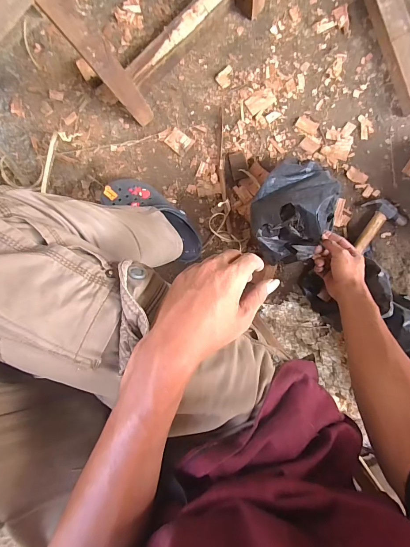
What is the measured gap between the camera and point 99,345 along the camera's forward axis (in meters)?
0.282

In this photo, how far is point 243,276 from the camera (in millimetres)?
287

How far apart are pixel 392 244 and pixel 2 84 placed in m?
0.999

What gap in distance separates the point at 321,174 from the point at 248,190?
6.58 inches

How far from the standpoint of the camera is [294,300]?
0.684 metres

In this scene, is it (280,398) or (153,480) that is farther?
(280,398)

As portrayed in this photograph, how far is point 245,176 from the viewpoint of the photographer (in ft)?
2.217

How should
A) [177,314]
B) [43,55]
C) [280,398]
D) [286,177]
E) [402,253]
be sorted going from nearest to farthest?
[177,314] → [280,398] → [286,177] → [402,253] → [43,55]

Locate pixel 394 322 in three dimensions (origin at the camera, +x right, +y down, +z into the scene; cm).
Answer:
(35.8, 9.1, 56.6)

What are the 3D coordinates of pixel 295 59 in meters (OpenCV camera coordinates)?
(0.199, -0.468, 0.648)

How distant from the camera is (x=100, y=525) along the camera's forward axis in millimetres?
252

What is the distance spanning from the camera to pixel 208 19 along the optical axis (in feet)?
2.056

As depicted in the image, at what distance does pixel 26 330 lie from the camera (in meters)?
0.265

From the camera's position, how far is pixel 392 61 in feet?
2.010

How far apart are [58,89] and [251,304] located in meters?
0.741

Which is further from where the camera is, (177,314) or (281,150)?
(281,150)

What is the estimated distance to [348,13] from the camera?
2.043 ft

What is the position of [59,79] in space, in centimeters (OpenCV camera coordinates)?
(-34.6, -46.3, 72.6)

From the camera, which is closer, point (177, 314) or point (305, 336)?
point (177, 314)

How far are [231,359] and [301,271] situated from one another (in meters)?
0.420

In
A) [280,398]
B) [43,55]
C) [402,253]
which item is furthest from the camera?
[43,55]

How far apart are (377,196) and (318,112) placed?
0.224 metres

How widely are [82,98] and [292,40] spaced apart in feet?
1.612
